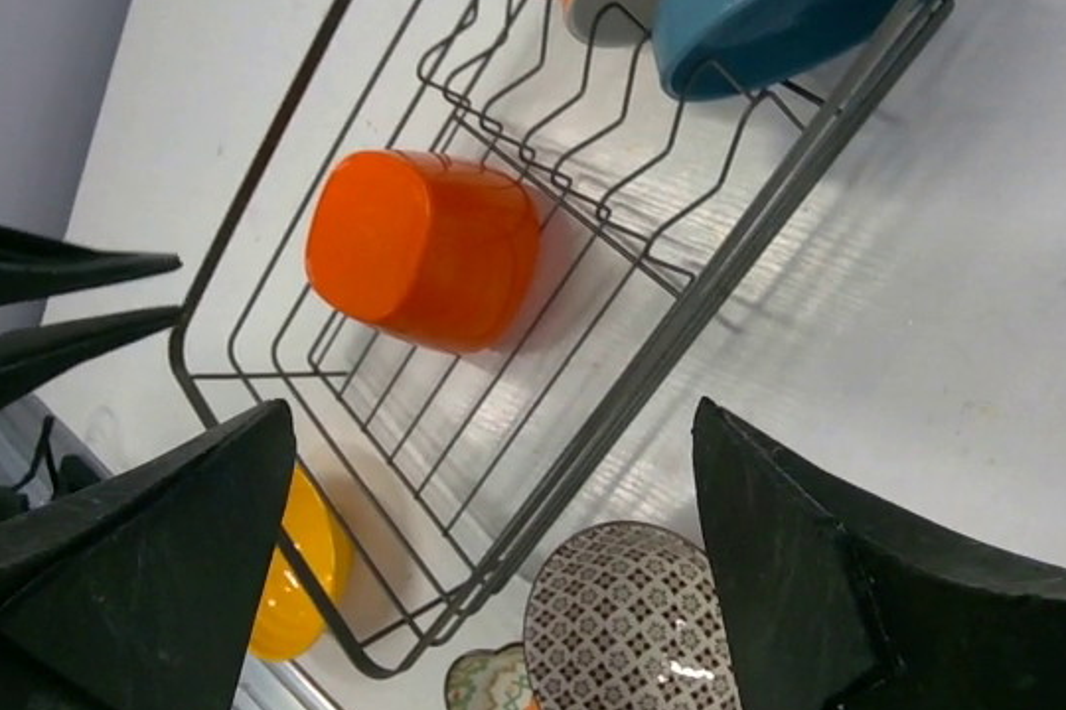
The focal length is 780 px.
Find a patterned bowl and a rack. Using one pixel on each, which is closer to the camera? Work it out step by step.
Patterned bowl: pixel (626, 647), depth ≈ 37.8 cm
Rack: pixel (455, 454), depth ≈ 47.3 cm
Compare the depths: 37.8 < 47.3
Closer: patterned bowl
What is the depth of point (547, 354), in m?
0.441
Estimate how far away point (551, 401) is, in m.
0.436
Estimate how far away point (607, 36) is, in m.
0.354
